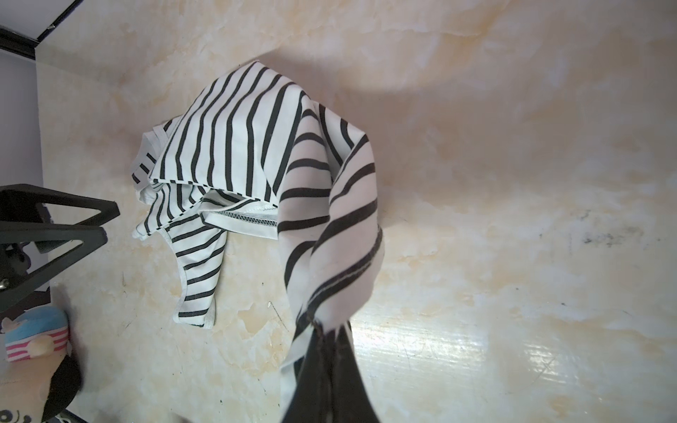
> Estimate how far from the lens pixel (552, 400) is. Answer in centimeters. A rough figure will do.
16
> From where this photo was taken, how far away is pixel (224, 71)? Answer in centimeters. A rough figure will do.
27
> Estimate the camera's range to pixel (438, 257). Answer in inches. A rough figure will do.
7
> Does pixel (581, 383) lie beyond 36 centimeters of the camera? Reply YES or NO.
NO
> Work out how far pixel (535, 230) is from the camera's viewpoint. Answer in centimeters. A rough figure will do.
16
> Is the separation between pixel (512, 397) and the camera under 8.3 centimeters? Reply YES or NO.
NO
